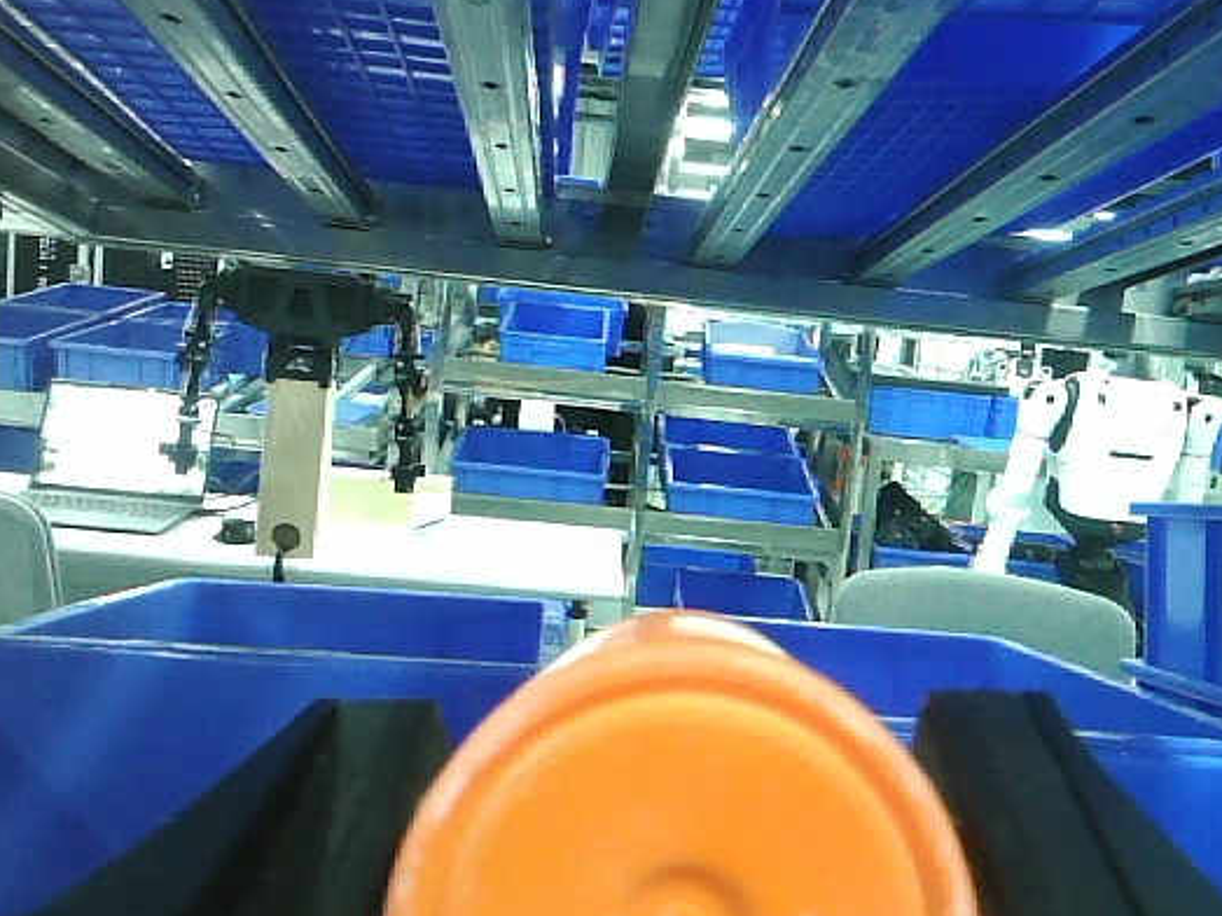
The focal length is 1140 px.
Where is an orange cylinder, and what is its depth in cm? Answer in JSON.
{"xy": [683, 891], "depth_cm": 8.9}
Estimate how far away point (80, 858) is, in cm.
58.3
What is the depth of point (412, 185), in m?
0.948
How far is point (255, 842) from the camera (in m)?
0.094
